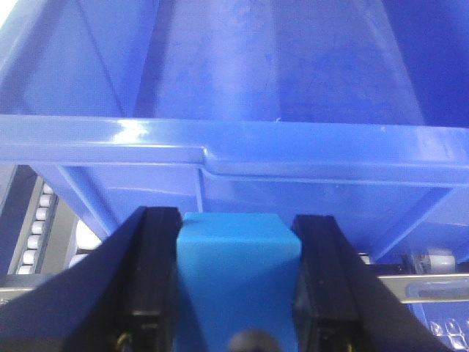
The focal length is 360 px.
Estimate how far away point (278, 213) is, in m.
0.232
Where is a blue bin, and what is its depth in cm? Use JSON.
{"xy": [234, 150], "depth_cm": 16.2}
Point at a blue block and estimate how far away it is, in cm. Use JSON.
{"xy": [239, 281], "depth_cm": 9.9}
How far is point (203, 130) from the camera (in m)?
0.168
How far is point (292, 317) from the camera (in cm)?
10.0
